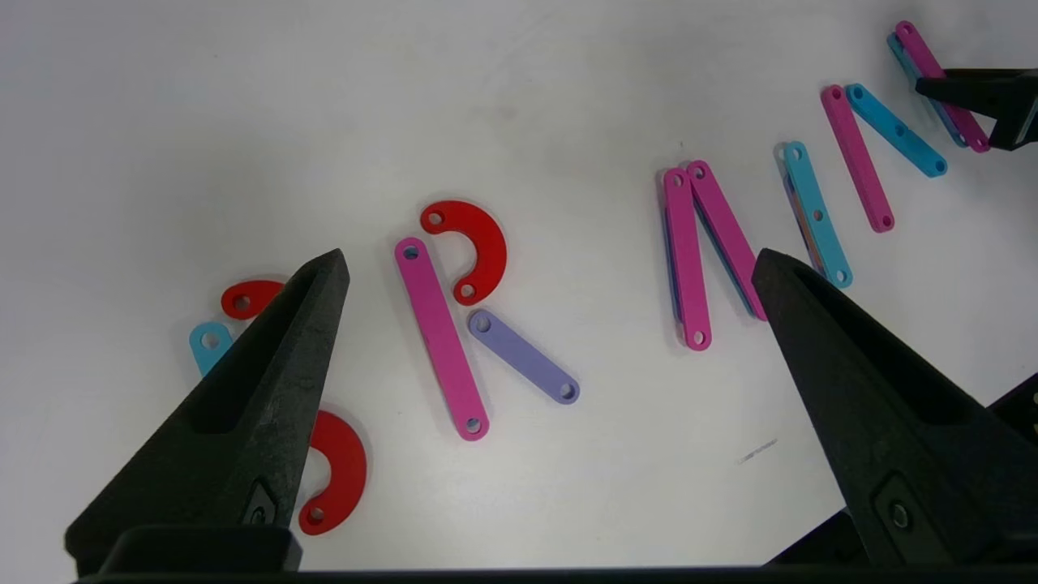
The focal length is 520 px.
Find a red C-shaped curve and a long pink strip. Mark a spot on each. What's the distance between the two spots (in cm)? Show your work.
Red C-shaped curve: at (448, 216), depth: about 33.5 cm
Long pink strip: at (686, 260), depth: about 36.7 cm
Offset in the image plane: about 16.5 cm
Depth offset = 36.7 - 33.5 = 3.2 cm
Distance = sqrt(offset in the image plane^2 + depth offset^2) = sqrt(16.5^2 + 3.2^2) = 16.8 cm
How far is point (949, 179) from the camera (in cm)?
45.3
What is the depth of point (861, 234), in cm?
42.3
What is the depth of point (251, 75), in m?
0.320
